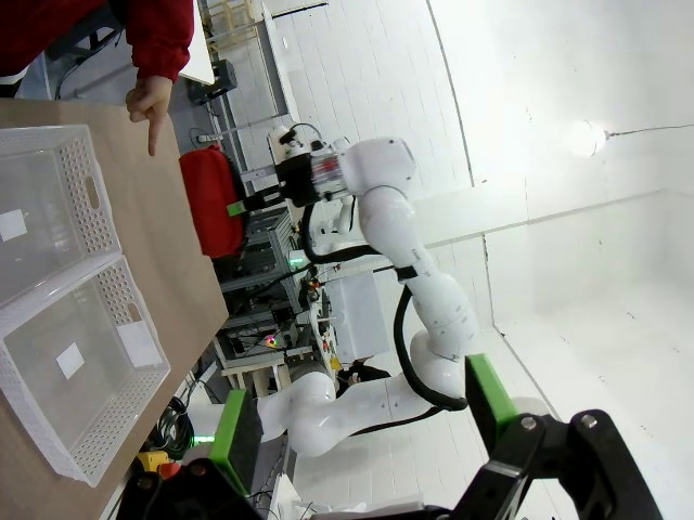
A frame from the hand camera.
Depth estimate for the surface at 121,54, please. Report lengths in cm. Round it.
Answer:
194
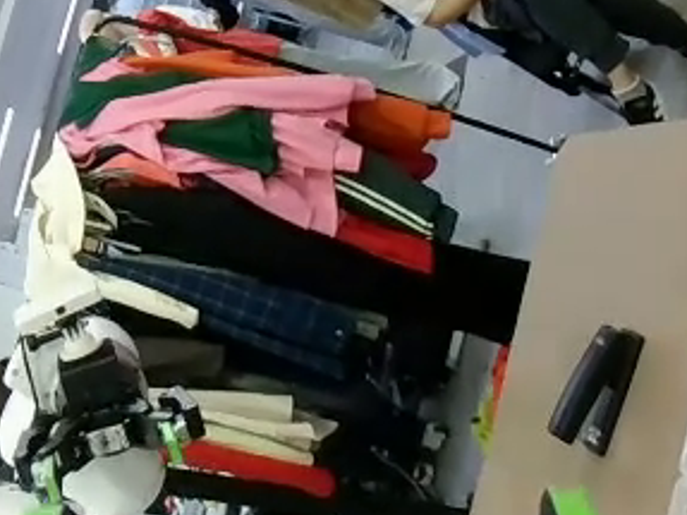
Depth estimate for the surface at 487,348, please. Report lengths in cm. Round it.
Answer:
284
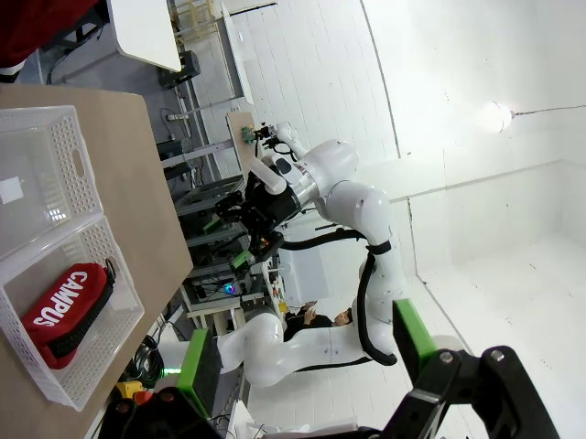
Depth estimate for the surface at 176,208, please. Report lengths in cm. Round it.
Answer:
256
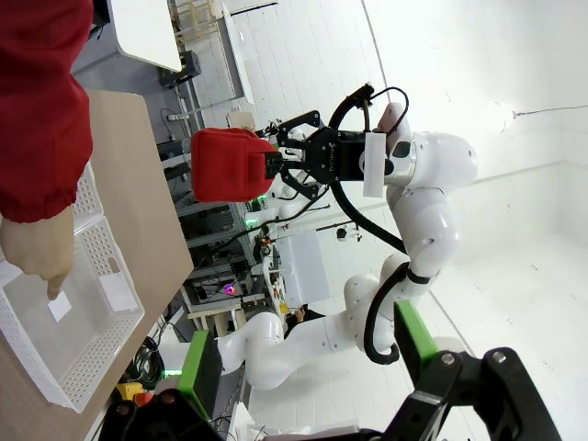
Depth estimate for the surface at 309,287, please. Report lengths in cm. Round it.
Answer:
276
